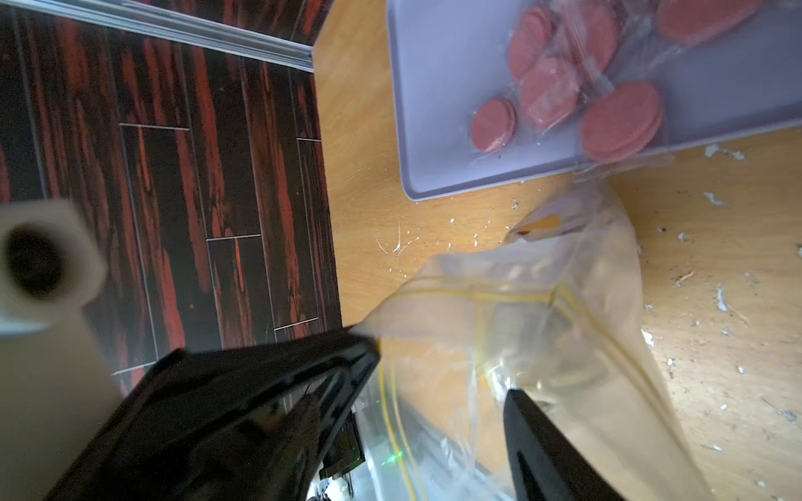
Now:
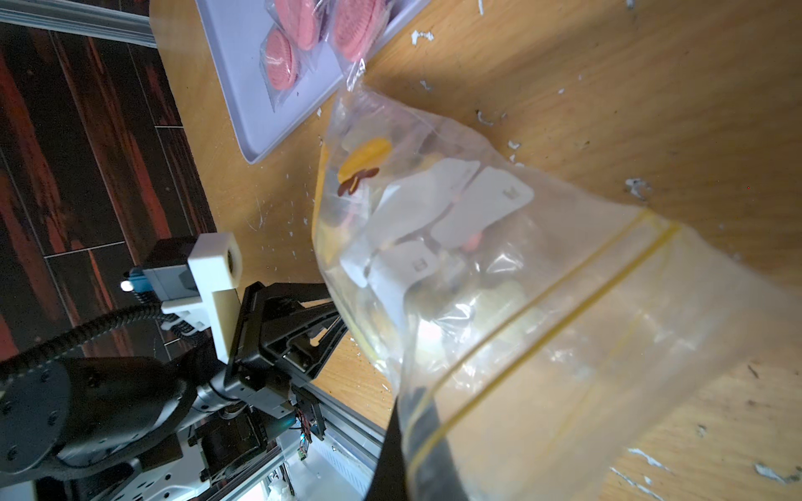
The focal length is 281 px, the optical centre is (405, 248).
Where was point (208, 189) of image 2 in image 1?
[335, 200]
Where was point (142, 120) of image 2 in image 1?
[289, 132]
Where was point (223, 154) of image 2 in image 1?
[367, 178]
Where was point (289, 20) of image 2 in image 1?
[536, 104]
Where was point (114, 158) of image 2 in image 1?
[265, 162]
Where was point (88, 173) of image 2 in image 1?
[246, 174]
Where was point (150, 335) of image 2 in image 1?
[265, 318]
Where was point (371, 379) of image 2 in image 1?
hidden
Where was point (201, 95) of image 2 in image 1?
[356, 123]
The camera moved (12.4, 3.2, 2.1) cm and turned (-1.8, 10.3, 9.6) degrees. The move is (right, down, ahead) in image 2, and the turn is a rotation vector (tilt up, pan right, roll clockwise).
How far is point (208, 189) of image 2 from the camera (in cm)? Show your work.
Match in image 1: (335, 200)
Lens distortion: small
Corrected for the turn = (335, 200) rotated by (1.8, -10.3, -9.6) degrees = (269, 205)
Disparity in x = 269 - 208 = 61 px
Pixels from centre = 269 - 405 = -136 px
Depth = (focal length * move right - pixels from centre * move ahead) / disparity = (281 * 12.4 - (-136) * 2.1) / 61 = (3484.4 - (-285.6)) / 61 = 3770 / 61 = 61.8 cm
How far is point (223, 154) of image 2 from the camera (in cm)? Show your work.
Match in image 1: (367, 178)
Lens distortion: small
Corrected for the turn = (367, 178) rotated by (1.8, -10.3, -9.6) degrees = (301, 177)
Disparity in x = 301 - 223 = 78 px
Pixels from centre = 301 - 405 = -104 px
Depth = (focal length * move right - pixels from centre * move ahead) / disparity = (281 * 12.4 - (-104) * 2.1) / 78 = (3484.4 - (-218.4)) / 78 = 3702.8 / 78 = 47.5 cm
